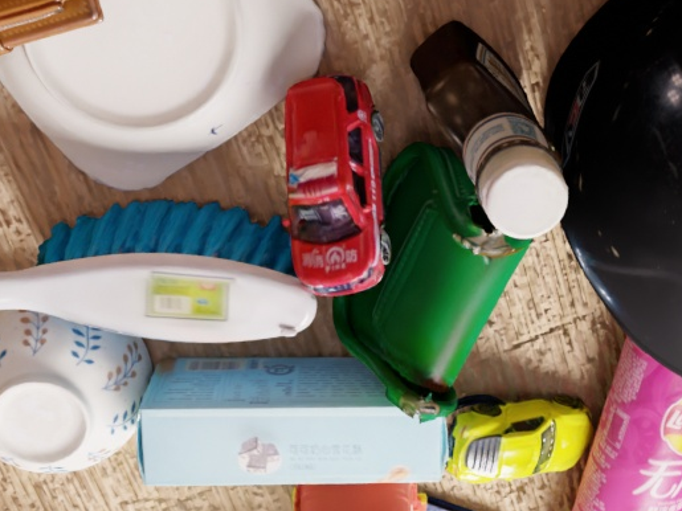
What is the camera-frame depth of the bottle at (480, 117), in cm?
59.2
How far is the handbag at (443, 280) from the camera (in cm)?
66.4
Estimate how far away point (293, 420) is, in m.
0.683
